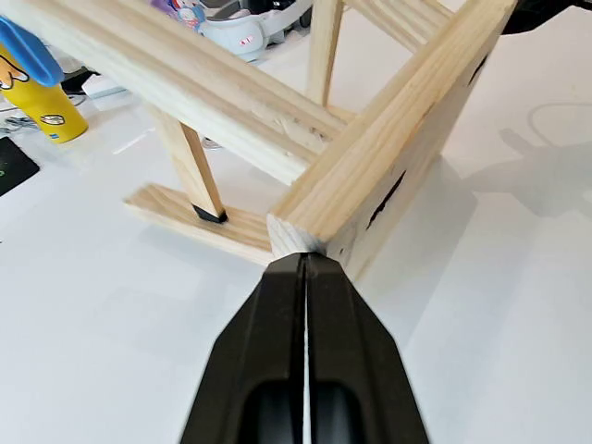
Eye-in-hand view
<question>Distance of the surface at column 150, row 414 from camera < 27 cm? Yes or no?</question>
<answer>yes</answer>
<question>I want to know how far the surface at column 81, row 148 is from the camera. [cm]</question>
<answer>47 cm</answer>
<question>What's nearer the camera in this picture, the surface at column 258, row 24 or the surface at column 301, row 151?</question>
<answer>the surface at column 301, row 151</answer>
<question>Hey, which is nearer the camera, the surface at column 566, row 400 or the surface at column 30, row 211?</question>
<answer>the surface at column 566, row 400</answer>
<question>Say the depth of the surface at column 461, row 377. [cm]</question>
<answer>17 cm</answer>
<question>what's the real distance the surface at column 81, row 148 to the surface at column 301, row 151
[cm]</question>
<answer>52 cm</answer>
